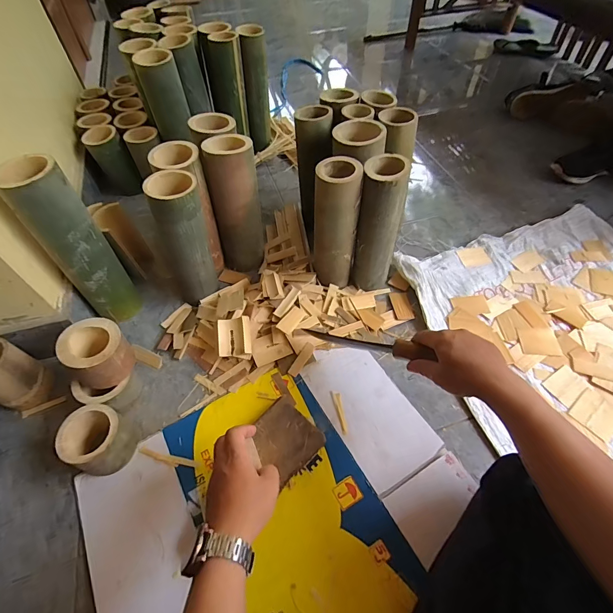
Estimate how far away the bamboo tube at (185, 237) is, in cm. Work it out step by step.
Edge pixels: (158, 171), (198, 303)
Real size ≈ 26.7 cm
Size in the image = √((198 − 158)² + (303 − 171)²) = 138 px
Focal length ≈ 350 px
Depth = focal length × real size ÷ size in the image = 350 × 26.7 ÷ 138 = 67.7 cm
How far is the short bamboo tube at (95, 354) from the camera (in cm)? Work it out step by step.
Edge pixels: (74, 322), (116, 386)
Real size ≈ 12.5 cm
Size in the image = √((116 − 74)² + (386 − 322)²) = 77 px
Depth = focal length × real size ÷ size in the image = 350 × 12.5 ÷ 77 = 56.8 cm
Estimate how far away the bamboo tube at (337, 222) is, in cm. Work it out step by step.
Edge pixels: (340, 156), (333, 284)
Real size ≈ 25.3 cm
Size in the image = √((340 − 333)² + (284 − 156)²) = 128 px
Depth = focal length × real size ÷ size in the image = 350 × 25.3 ÷ 128 = 69.2 cm
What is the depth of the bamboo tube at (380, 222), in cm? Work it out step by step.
Edge pixels: (389, 153), (372, 290)
Real size ≈ 27.5 cm
Size in the image = √((389 − 372)² + (290 − 153)²) = 138 px
Depth = focal length × real size ÷ size in the image = 350 × 27.5 ÷ 138 = 69.7 cm
